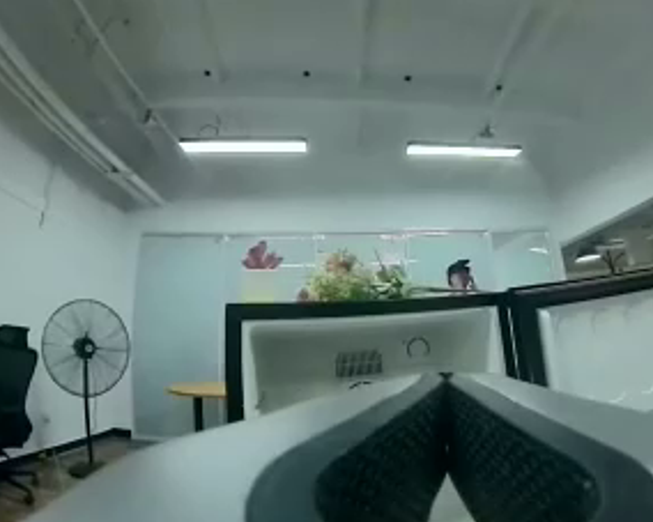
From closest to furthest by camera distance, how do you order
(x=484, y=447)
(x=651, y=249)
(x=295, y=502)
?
(x=295, y=502) < (x=484, y=447) < (x=651, y=249)

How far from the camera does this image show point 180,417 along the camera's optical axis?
4237 mm

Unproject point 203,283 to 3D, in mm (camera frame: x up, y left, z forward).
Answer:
(-299, 1553, 4619)

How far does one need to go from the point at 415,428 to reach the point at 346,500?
0.107 feet

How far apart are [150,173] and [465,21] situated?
13.865 feet

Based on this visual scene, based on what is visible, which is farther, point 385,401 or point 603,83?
point 603,83

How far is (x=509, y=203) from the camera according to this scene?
16.045ft

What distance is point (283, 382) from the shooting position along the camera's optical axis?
670mm

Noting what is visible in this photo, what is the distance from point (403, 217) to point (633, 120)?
336.9 cm

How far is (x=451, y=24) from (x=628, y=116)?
246.6 centimetres

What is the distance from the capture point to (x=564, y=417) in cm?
6.8

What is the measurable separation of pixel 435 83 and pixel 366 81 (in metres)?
0.83

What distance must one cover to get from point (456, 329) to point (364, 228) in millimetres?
4299

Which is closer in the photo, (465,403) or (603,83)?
(465,403)

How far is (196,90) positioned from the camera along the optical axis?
390.5cm

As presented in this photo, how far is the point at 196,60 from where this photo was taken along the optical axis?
3545 millimetres

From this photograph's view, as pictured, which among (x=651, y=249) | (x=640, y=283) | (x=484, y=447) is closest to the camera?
(x=484, y=447)

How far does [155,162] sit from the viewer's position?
4658 mm

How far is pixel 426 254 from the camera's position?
15.762ft

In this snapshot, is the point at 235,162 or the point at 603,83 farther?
the point at 235,162

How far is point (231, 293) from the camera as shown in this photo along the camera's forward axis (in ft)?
15.04

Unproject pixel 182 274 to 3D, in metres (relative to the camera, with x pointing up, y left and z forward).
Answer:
(-0.194, 1.836, 4.649)

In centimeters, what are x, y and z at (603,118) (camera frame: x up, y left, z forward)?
(183.4, -345.2, 322.2)
